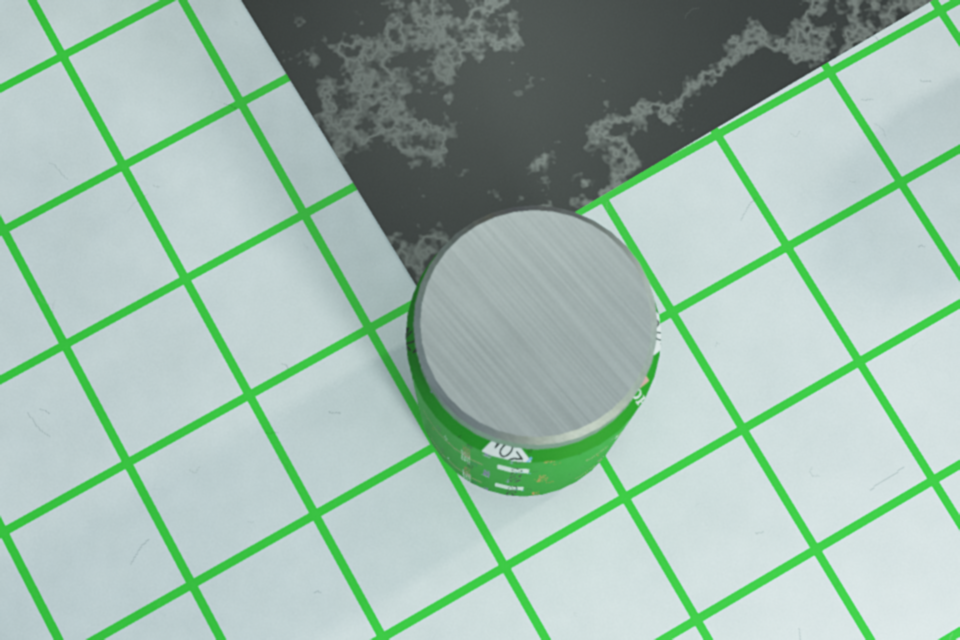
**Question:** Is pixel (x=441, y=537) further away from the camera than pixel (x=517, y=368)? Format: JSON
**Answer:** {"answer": true}

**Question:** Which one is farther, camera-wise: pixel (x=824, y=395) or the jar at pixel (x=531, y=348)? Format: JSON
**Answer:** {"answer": "pixel (x=824, y=395)"}

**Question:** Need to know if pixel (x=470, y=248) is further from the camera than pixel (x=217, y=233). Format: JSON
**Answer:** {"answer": false}

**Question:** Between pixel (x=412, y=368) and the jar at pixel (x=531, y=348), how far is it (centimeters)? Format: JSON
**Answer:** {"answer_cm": 4.0}

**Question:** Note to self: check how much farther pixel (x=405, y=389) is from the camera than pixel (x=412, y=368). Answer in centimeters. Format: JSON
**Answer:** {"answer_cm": 11.9}

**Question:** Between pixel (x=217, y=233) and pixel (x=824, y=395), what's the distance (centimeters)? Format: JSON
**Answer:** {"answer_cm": 23.3}

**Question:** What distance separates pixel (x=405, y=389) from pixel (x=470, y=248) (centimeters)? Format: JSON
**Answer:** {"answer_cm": 14.2}

